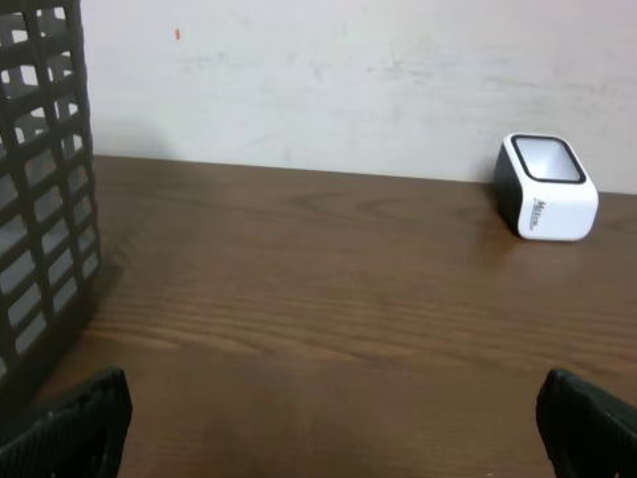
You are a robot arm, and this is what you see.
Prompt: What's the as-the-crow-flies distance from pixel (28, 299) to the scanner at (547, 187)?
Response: Best guess: 47.3 cm.

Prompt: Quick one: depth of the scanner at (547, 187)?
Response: Around 45.7 cm.

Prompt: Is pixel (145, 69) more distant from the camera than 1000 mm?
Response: no

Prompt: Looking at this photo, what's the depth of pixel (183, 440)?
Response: Around 25.8 cm.

